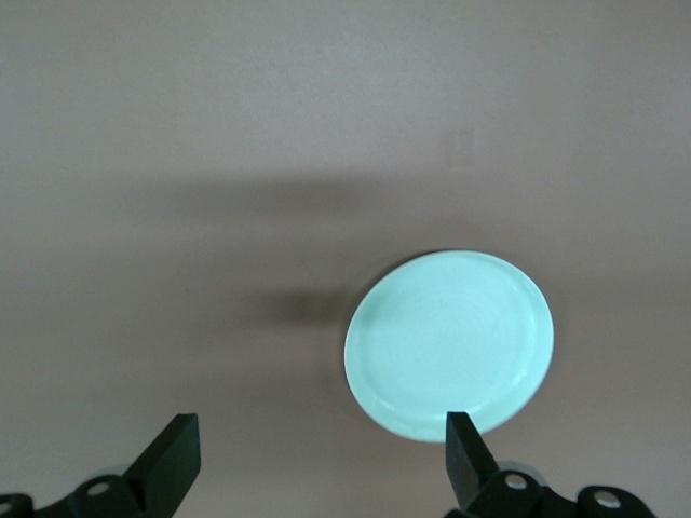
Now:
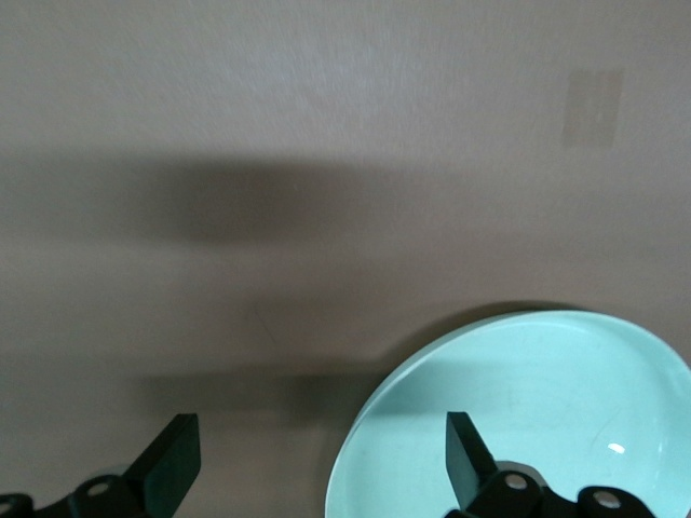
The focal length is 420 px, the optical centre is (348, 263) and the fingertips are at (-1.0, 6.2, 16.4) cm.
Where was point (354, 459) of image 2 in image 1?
[356, 344]
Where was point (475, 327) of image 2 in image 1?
[412, 263]
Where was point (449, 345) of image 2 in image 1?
[400, 274]
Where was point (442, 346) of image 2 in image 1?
[395, 275]
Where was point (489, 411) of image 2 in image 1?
[430, 312]
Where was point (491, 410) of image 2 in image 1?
[431, 311]
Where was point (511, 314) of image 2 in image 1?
[431, 255]
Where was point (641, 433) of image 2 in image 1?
[521, 319]
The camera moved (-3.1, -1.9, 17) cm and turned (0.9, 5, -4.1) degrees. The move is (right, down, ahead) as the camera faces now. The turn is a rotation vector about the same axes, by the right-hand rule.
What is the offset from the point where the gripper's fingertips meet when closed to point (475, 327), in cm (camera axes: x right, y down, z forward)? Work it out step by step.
Same point in image 1: (412, 263)
Lens distortion: small
Corrected for the turn = (412, 263) rotated by (-0.9, -5, 4.1) degrees = (375, 273)
Shift in x = 375 − 475 = -100 px
Pixels from centre = 375 − 348 = 27 px
Depth = (focal length × move right − pixels from centre × move ahead) / shift = (420 × (-3.1) − 27 × 17) / (-100) = (-1302 − 459) / (-100) = -1761 / (-100) = 17.6 cm
Right of the camera = (x − centre x) × depth / focal length = (475 − 348) × 17.6 / 420 = 5.3 cm
Down from the camera = (y − centre y) × depth / focal length = (327 − 263) × 17.6 / 420 = 2.7 cm
From the fingertips = (right, down, depth) − fingertips = (5.3, 2.7, 17.6) − (-1.0, 6.2, 16.4) = (6.3, -3.5, 1.2) cm
If I closed now, would that point be between the fingertips? no
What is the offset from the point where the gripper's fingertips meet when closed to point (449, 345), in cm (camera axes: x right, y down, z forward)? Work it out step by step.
Same point in image 1: (400, 274)
Lens distortion: small
Corrected for the turn = (400, 274) rotated by (-0.9, -5, 4.1) degrees = (362, 283)
Shift in x = 362 − 449 = -87 px
Pixels from centre = 362 − 348 = 14 px
Depth = (focal length × move right − pixels from centre × move ahead) / shift = (420 × (-3.1) − 14 × 17) / (-87) = (-1302 − 238) / (-87) = -1540 / (-87) = 17.7 cm
Right of the camera = (x − centre x) × depth / focal length = (449 − 348) × 17.7 / 420 = 4.3 cm
Down from the camera = (y − centre y) × depth / focal length = (345 − 263) × 17.7 / 420 = 3.5 cm
From the fingertips = (right, down, depth) − fingertips = (4.3, 3.5, 17.7) − (-1.0, 6.2, 16.4) = (5.3, -2.7, 1.3) cm
If I closed now, would that point be between the fingertips? no
